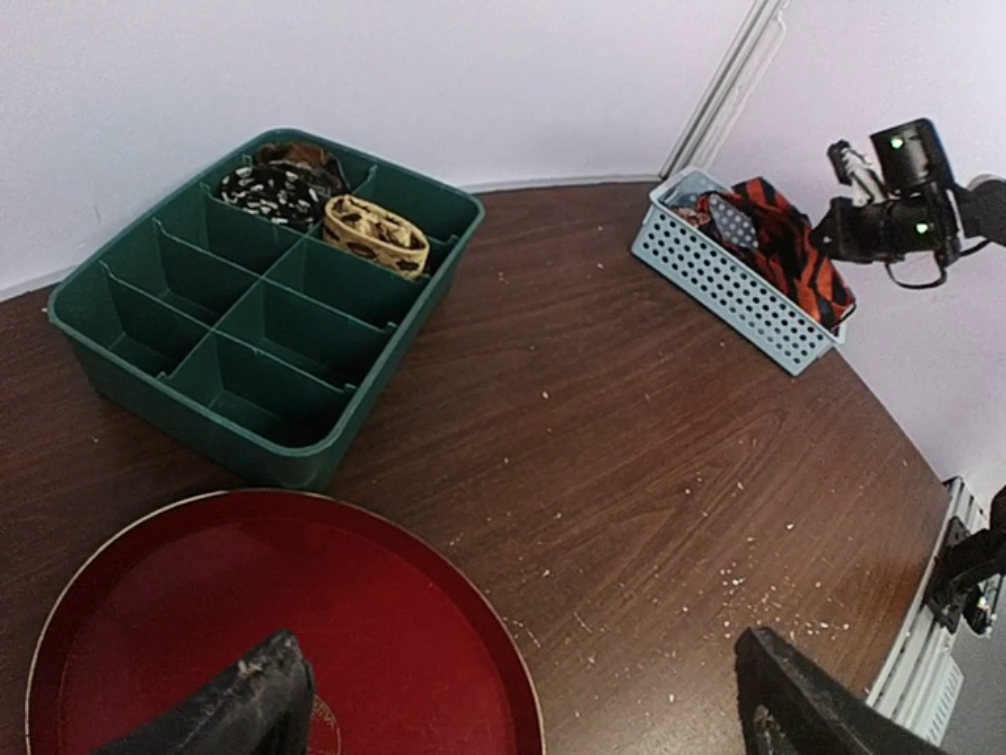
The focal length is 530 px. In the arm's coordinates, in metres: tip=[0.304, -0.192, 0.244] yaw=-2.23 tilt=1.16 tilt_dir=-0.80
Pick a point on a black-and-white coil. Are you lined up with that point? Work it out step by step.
Black-and-white coil: at (271, 192)
Spot straight below the gripper: (403, 727)
Gap right in the picture ≈ -0.185 m
Gap up in the picture ≈ 0.378 m
Picture right, in the arm's axes = (cos(yaw), sin(yaw)) = (cos(-2.23), sin(-2.23)) = (-0.612, -0.790)
Picture up, in the arm's axes = (-sin(yaw), cos(yaw)) = (0.790, -0.612)
Move = gap right · picture right + gap up · picture up = -0.185 · (-0.612, -0.790) + 0.378 · (0.790, -0.612) = (0.412, -0.085) m
New position = tip + move = (0.304, -0.192) + (0.412, -0.085) = (0.716, -0.277) m
Distance to move = √(0.412² + (-0.085)²) = 0.421 m
Lined up (within 0.02 m)? 0.421 ≥ 0.02, so no
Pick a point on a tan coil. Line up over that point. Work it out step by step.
Tan coil: at (374, 233)
Spot straight below the gripper: (403, 727)
Gap right in the picture ≈ -0.077 m
Gap up in the picture ≈ 0.325 m
Picture right, in the arm's axes = (cos(yaw), sin(yaw)) = (cos(-2.23), sin(-2.23)) = (-0.612, -0.790)
Picture up, in the arm's axes = (-sin(yaw), cos(yaw)) = (0.790, -0.612)
Move = gap right · picture right + gap up · picture up = -0.077 · (-0.612, -0.790) + 0.325 · (0.790, -0.612) = (0.304, -0.138) m
New position = tip + move = (0.304, -0.192) + (0.304, -0.138) = (0.608, -0.330) m
Distance to move = √(0.304² + (-0.138)²) = 0.334 m
Lined up to begin with (within 0.02 m)? 0.334 ≥ 0.02, so no
